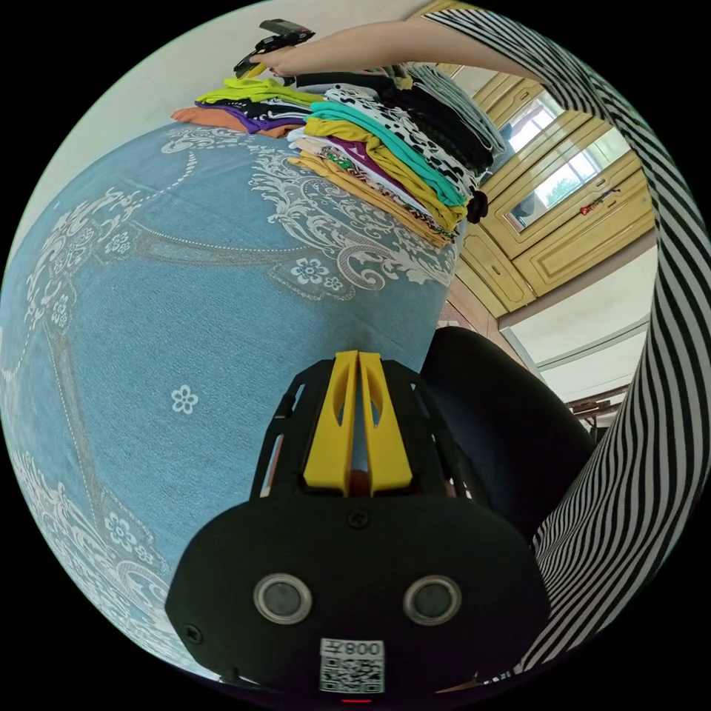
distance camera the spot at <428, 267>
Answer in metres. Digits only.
0.348
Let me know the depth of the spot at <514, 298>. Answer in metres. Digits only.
1.554
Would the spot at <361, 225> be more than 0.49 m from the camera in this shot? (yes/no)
No
